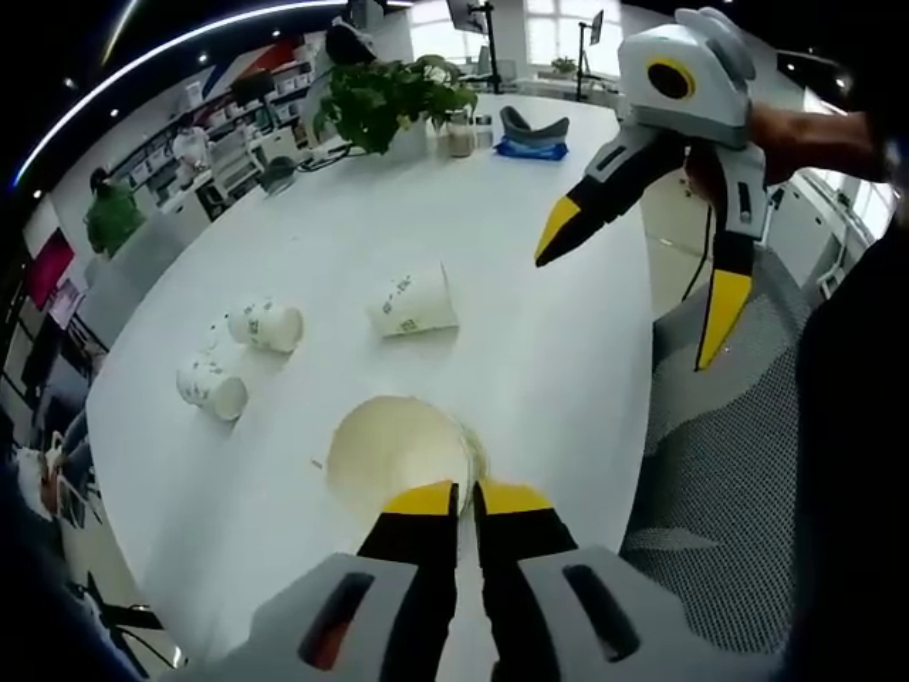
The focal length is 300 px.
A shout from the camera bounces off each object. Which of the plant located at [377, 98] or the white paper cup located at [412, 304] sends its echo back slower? The plant
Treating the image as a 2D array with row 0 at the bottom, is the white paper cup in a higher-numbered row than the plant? No
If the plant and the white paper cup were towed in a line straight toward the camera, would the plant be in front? No
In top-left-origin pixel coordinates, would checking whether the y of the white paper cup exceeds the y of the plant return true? Yes
